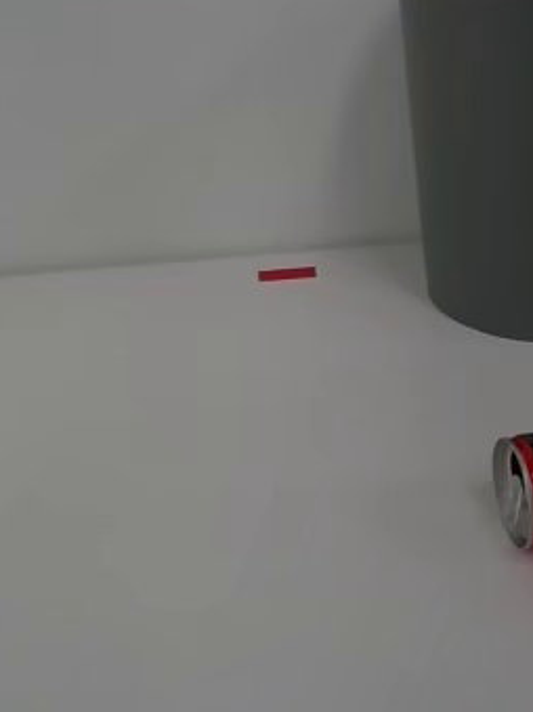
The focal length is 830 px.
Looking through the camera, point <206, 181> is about 654 mm away.
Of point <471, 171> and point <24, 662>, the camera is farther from point <471, 171>.
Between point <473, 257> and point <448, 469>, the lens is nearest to point <448, 469>.
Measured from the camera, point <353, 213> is 668 mm away.
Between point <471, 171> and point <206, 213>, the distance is 248 mm.
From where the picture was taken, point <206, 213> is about 667 mm away.
